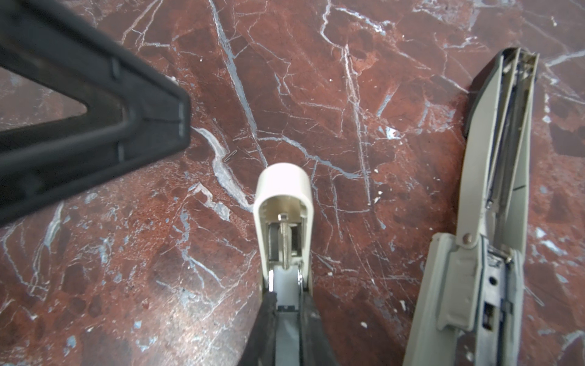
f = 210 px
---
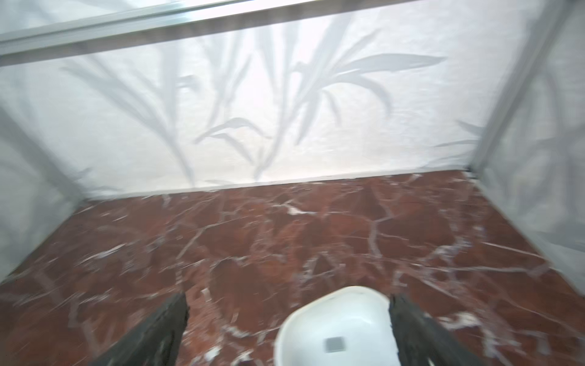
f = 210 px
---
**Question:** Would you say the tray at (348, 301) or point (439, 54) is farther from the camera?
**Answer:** point (439, 54)

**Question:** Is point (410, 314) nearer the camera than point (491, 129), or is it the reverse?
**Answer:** point (410, 314)

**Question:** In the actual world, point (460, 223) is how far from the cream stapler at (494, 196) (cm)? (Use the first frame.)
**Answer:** 2.1

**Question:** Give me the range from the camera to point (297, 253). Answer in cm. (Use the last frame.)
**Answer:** 42.2

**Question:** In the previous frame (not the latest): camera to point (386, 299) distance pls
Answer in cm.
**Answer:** 12.2

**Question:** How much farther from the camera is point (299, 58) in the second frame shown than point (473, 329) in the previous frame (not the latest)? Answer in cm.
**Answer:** 35.1

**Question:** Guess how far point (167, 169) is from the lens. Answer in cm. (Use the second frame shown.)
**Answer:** 62.5

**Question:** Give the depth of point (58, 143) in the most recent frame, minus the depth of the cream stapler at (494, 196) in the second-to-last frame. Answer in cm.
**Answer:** 46.9

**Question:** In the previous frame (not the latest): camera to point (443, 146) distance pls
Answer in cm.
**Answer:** 15.4

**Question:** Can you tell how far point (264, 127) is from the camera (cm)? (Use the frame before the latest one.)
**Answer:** 16.3

